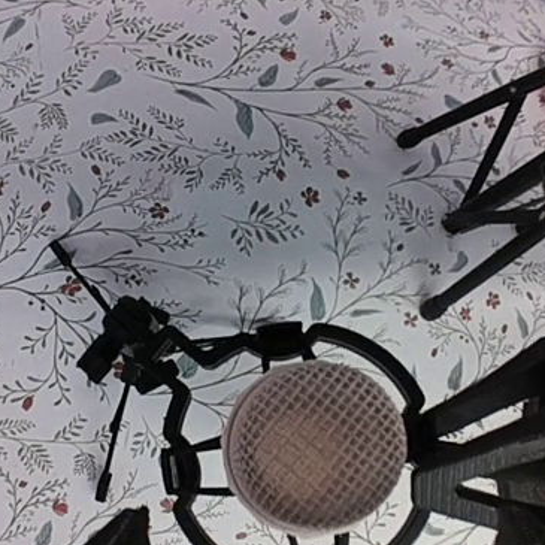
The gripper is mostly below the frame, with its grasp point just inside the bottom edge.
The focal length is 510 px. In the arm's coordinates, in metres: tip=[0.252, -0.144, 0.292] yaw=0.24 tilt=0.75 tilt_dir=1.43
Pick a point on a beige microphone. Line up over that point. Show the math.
Beige microphone: pixel (314, 436)
Spot straight below the gripper: (280, 507)
Error right in the image ≈ 0.009 m
Error up in the image ≈ 0.018 m
Image right, in the arm's axes = (cos(yaw), sin(yaw)) = (cos(0.24), sin(0.24)) = (0.971, 0.238)
Image up, in the arm's axes = (-sin(yaw), cos(yaw)) = (-0.238, 0.971)
Move = error right * image right + error up * image up = 0.009 * (0.971, 0.238) + 0.018 * (-0.238, 0.971) = (0.004, 0.020) m
Target = tip + move = (0.252, -0.144) + (0.004, 0.020) = (0.256, -0.124) m
Distance to move = sqrt(0.004^2 + 0.020^2) = 0.02040 m
Lined up to begin with (within 0.02 m)? 0.02040 >= 0.02, so no
